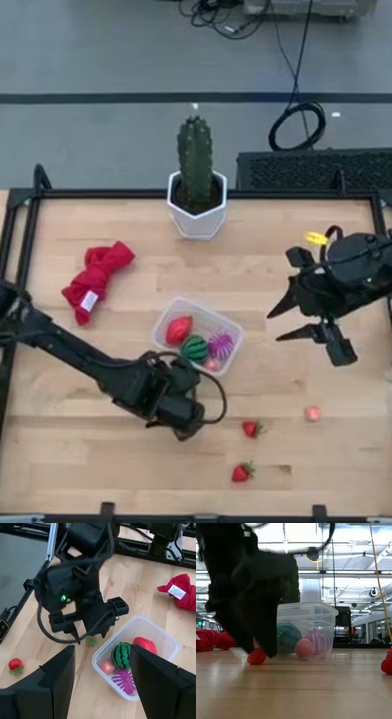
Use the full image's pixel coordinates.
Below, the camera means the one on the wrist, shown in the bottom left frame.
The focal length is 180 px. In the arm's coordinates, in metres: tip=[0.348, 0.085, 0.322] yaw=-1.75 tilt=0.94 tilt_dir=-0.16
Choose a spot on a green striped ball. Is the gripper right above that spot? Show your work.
Green striped ball: at (122, 655)
Spot straight below the gripper: (93, 713)
Gap right in the image ≈ 0.064 m
Gap up in the image ≈ 0.110 m
Image right, in the arm's axes = (cos(yaw), sin(yaw)) = (cos(-1.75), sin(-1.75)) = (-0.178, -0.984)
Image up, in the arm's axes = (-sin(yaw), cos(yaw)) = (0.984, -0.178)
Move = gap right × image right + gap up × image up = 0.064 × (-0.178, -0.984) + 0.110 × (0.984, -0.178) = (0.097, -0.083) m
Target = tip + move = (0.348, 0.085) + (0.097, -0.083) = (0.445, 0.002) m
Length of the move = √(0.097² + (-0.083)²) = 0.128 m
Lined up (within 0.02 m)? 0.128 ≥ 0.02, so no
